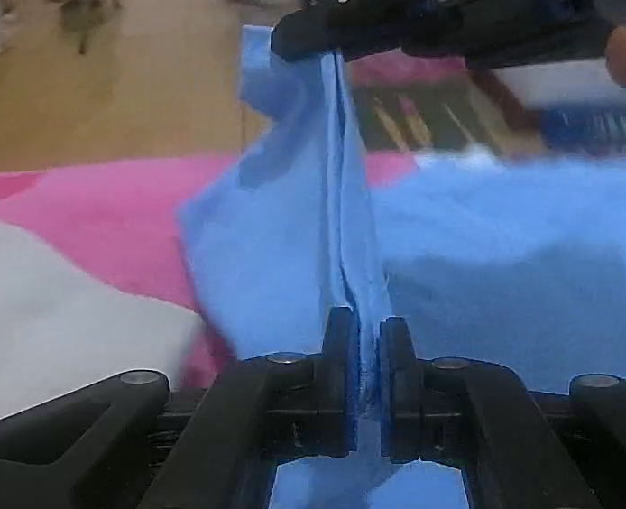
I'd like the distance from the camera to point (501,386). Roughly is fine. 10 centimetres
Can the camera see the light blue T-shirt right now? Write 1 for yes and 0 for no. 1
